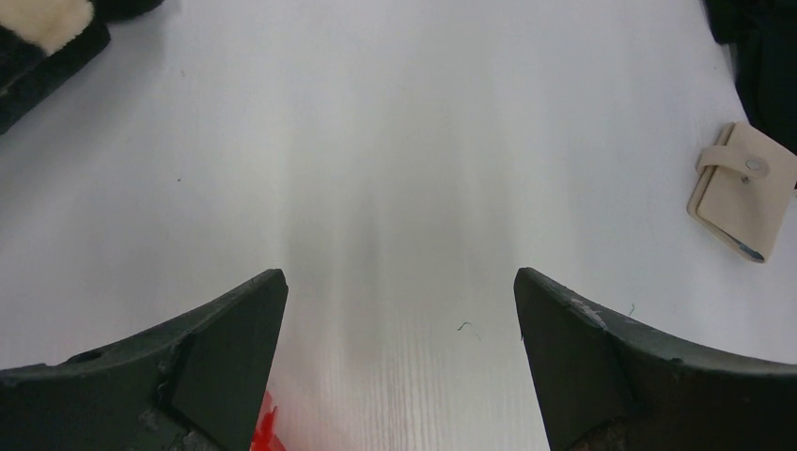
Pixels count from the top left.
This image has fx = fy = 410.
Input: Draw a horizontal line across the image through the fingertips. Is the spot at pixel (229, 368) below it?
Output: Yes.
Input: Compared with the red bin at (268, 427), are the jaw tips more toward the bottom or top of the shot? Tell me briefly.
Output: The jaw tips are nearer the top of the shot than the red bin at (268, 427).
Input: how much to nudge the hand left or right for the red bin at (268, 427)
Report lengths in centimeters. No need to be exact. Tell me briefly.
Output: Maybe 8 cm to the left.
